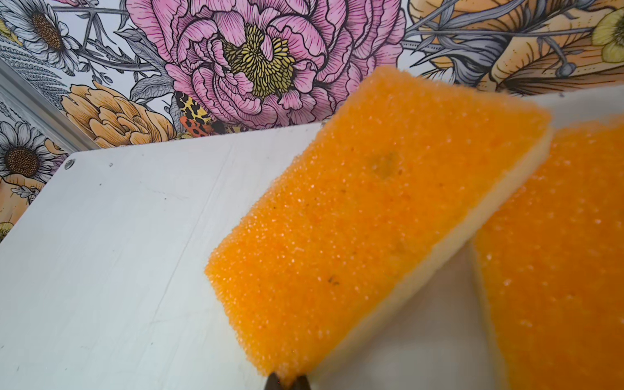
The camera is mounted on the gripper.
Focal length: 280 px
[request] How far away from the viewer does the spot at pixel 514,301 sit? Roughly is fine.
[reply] It's roughly 9 centimeters from the lens.
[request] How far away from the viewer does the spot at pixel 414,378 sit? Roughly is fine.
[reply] It's roughly 9 centimeters from the lens.
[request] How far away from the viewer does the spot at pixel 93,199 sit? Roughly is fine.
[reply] It's roughly 23 centimeters from the lens.
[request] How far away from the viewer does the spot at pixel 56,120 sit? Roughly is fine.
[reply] It's roughly 54 centimeters from the lens.
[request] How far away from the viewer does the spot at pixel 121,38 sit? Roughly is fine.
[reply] It's roughly 40 centimeters from the lens.
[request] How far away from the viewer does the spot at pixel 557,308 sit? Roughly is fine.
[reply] It's roughly 8 centimeters from the lens.
